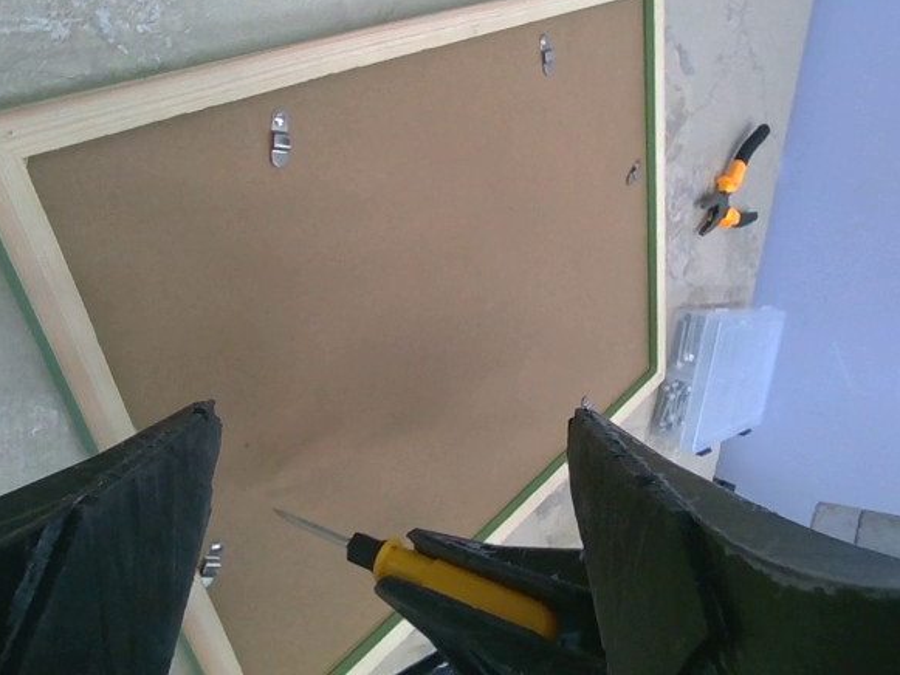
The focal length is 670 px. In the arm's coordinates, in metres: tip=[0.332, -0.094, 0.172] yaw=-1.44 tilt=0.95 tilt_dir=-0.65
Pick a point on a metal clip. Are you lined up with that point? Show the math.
Metal clip: pixel (281, 126)
Going straight down, the gripper lands at: (131, 310)
Offset right in the image ≈ 0.066 m
Offset up in the image ≈ 0.069 m
Image right, in the arm's axes = (cos(yaw), sin(yaw)) = (cos(-1.44), sin(-1.44)) = (0.130, -0.991)
Image up, in the arm's axes = (-sin(yaw), cos(yaw)) = (0.991, 0.130)
Move = offset right × image right + offset up × image up = 0.066 × (0.130, -0.991) + 0.069 × (0.991, 0.130) = (0.077, -0.056) m
New position = tip + move = (0.332, -0.094) + (0.077, -0.056) = (0.409, -0.150) m
Distance to move = √(0.077² + (-0.056)²) = 0.095 m
Lined up (within 0.02 m)? 0.095 ≥ 0.02, so no
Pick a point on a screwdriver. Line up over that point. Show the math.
Screwdriver: pixel (384, 558)
Going straight down, the gripper lands at: (131, 310)
Offset right in the image ≈ 0.055 m
Offset up in the image ≈ -0.092 m
Image right, in the arm's axes = (cos(yaw), sin(yaw)) = (cos(-1.44), sin(-1.44)) = (0.130, -0.991)
Image up, in the arm's axes = (-sin(yaw), cos(yaw)) = (0.991, 0.130)
Move = offset right × image right + offset up × image up = 0.055 × (0.130, -0.991) + (-0.092) × (0.991, 0.130) = (-0.084, -0.066) m
New position = tip + move = (0.332, -0.094) + (-0.084, -0.066) = (0.248, -0.160) m
Distance to move = √((-0.084)² + (-0.066)²) = 0.107 m
Lined up already (within 0.02 m)? 0.107 ≥ 0.02, so no
